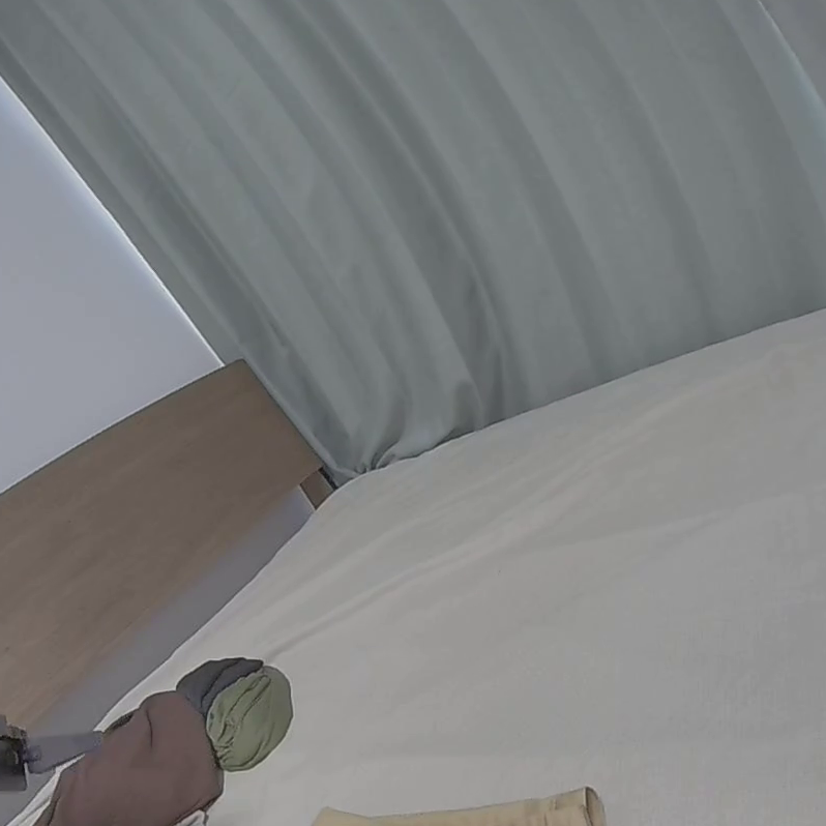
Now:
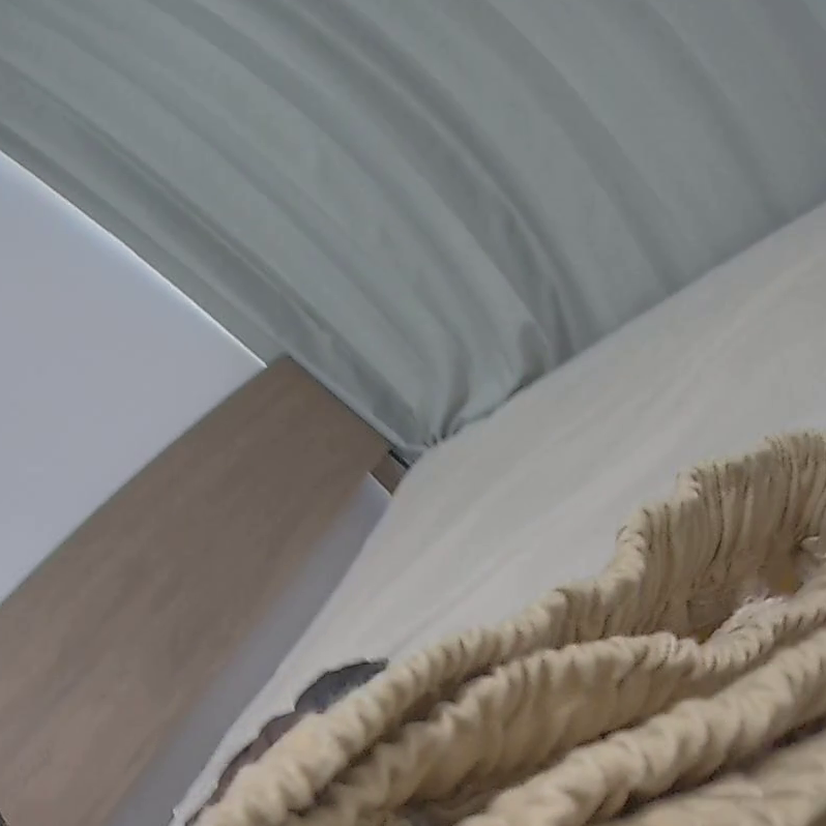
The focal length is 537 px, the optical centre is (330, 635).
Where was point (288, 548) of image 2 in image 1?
[206, 542]
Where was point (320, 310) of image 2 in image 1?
[284, 326]
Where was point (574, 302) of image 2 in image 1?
[513, 371]
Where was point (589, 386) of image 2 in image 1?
[501, 453]
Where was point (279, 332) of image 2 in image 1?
[242, 339]
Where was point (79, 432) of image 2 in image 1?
[33, 395]
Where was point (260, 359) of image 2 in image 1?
[219, 359]
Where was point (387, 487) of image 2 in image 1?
[313, 501]
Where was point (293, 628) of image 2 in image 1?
[197, 618]
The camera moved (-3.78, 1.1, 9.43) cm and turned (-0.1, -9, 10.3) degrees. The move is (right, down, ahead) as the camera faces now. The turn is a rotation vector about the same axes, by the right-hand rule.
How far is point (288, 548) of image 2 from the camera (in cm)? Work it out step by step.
Match in image 1: (206, 542)
Lens distortion: small
With the camera's turn undone = (206, 542) rotated by (0.1, 9, -10.3) degrees = (278, 559)
Disparity in y = 559 - 548 = 11 px
Pixels from centre = 559 - 635 = -76 px
Depth = (focal length * move down - pixels from centre * move ahead) / disparity = (537 * 1.1 - (-76) * 9.43) / 11 = (590.7 - (-716.68)) / 11 = 1307.38 / 11 = 118.9 cm
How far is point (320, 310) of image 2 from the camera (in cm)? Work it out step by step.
Match in image 1: (284, 326)
Lens distortion: too large to triangulate
Estimated depth ~ 122.4 cm
